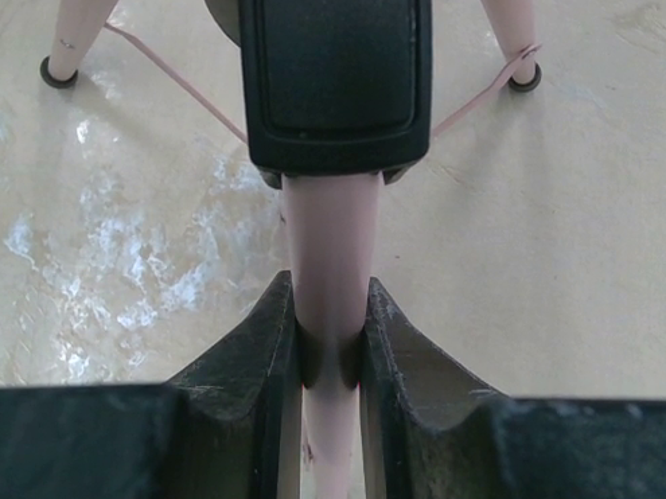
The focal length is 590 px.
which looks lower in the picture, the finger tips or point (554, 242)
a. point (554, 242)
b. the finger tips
b
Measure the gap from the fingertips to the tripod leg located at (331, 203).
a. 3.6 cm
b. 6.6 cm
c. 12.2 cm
b
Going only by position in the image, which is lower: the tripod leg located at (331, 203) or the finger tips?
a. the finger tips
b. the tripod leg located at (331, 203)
a
